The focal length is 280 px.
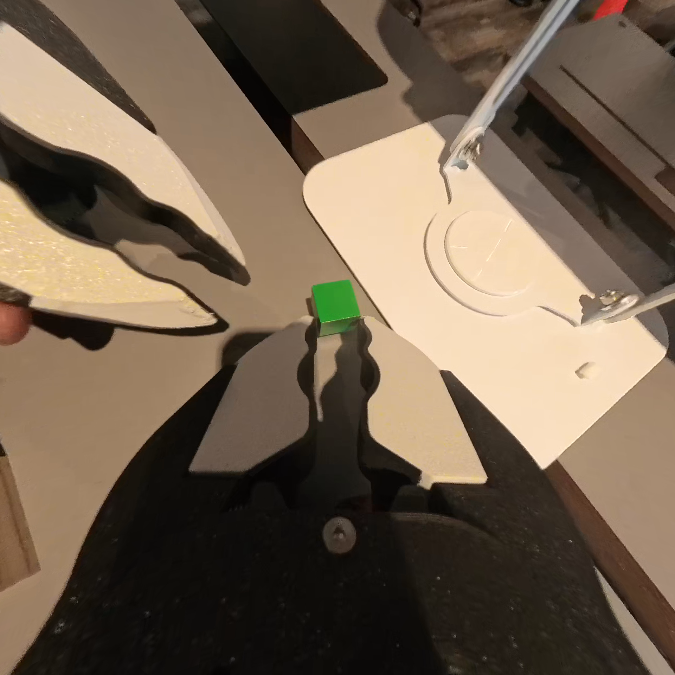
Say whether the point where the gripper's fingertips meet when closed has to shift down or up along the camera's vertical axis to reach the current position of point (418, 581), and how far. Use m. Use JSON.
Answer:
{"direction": "down", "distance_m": 0.048}

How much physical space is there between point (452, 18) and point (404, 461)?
3641 mm

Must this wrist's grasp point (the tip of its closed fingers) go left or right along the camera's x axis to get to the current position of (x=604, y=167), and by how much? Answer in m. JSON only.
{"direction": "right", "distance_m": 0.994}

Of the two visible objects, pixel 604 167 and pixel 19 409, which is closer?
pixel 19 409

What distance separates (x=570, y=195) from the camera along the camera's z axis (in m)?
0.217

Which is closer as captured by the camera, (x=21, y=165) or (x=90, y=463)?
(x=21, y=165)

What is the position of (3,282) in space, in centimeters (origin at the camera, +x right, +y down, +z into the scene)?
(-9.5, -1.6, 8.1)

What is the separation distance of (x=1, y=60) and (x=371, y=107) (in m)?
0.211

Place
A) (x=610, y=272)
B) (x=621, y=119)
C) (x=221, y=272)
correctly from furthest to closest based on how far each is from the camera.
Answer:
(x=621, y=119) > (x=610, y=272) > (x=221, y=272)

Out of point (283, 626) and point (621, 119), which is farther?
point (621, 119)

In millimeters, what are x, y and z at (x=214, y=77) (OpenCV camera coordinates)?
(-91, -192, 209)

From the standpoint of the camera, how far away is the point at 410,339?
16.3cm

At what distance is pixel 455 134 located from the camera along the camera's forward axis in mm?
219

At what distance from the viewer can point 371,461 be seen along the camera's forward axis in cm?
7.2

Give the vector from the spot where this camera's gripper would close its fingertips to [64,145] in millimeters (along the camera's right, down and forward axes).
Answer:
(-87, -51, -52)

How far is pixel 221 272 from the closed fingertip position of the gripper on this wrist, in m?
0.076

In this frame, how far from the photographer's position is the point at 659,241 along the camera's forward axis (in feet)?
3.306

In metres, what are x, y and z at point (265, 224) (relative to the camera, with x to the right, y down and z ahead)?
(-0.046, -0.071, 0.178)

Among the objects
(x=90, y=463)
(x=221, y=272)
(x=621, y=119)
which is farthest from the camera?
(x=621, y=119)

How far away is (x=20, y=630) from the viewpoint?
109mm

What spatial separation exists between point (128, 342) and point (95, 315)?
0.190 feet

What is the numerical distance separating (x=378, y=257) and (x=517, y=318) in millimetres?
95

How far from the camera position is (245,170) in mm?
189

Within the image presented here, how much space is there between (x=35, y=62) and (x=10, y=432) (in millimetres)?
145

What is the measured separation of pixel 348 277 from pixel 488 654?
159 mm

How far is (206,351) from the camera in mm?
150

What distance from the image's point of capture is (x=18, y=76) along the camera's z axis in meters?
0.085
